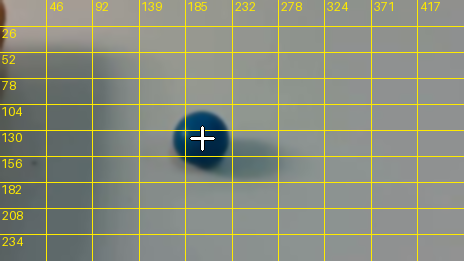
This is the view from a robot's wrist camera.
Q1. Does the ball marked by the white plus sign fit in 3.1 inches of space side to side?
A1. yes

